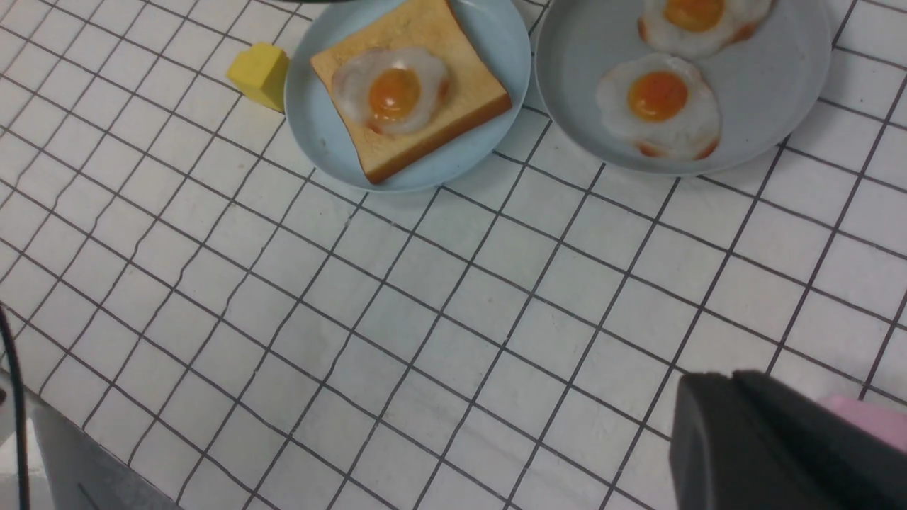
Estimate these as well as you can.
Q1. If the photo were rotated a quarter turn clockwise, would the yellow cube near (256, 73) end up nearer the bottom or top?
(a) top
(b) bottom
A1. a

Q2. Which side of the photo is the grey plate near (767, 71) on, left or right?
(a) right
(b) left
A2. a

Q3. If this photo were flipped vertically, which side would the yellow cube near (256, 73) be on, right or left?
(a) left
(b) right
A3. a

